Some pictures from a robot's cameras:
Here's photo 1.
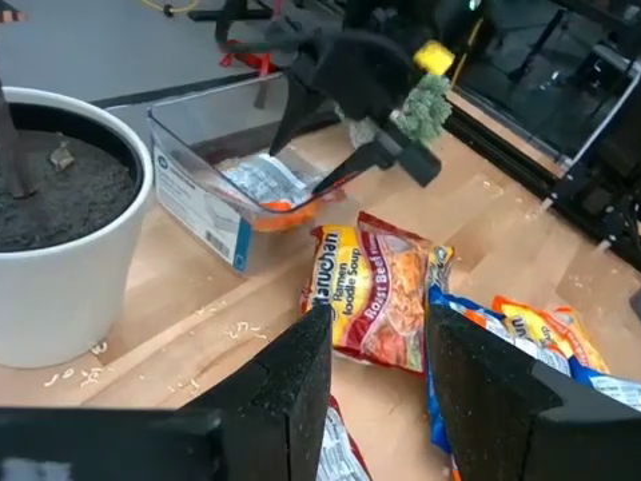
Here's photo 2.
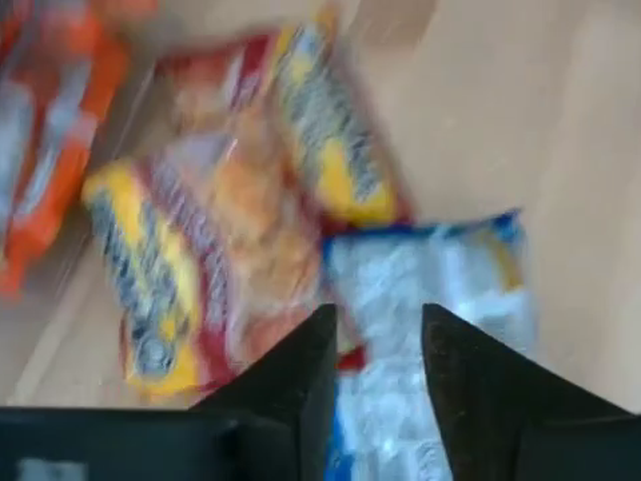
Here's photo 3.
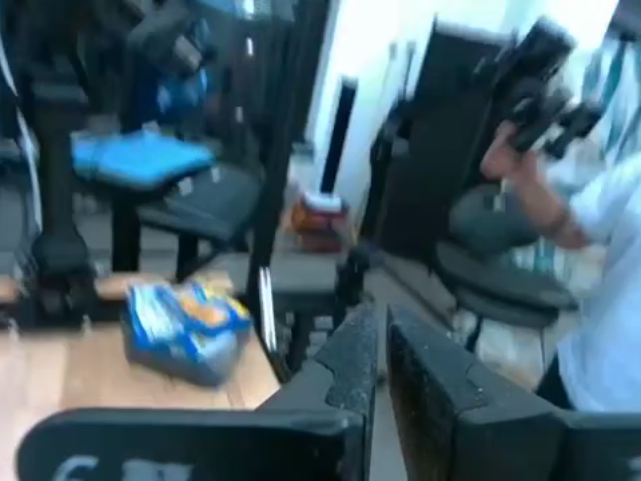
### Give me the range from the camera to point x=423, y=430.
72 millimetres

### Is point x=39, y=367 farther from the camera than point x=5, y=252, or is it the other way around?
point x=5, y=252

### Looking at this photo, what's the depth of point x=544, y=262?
2249 millimetres

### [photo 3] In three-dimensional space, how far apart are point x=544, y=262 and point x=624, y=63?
1025 millimetres

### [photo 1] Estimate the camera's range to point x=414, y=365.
362 millimetres

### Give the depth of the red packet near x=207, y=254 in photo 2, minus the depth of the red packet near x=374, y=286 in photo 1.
-181 millimetres

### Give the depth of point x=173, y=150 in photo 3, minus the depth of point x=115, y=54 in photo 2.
1206 millimetres

